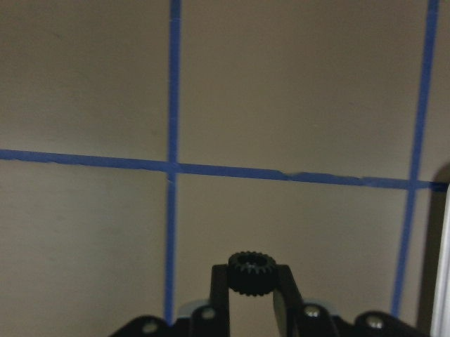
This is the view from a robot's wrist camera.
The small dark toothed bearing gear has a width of 2.2 cm.
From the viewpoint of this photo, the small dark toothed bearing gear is 14.2 cm away.
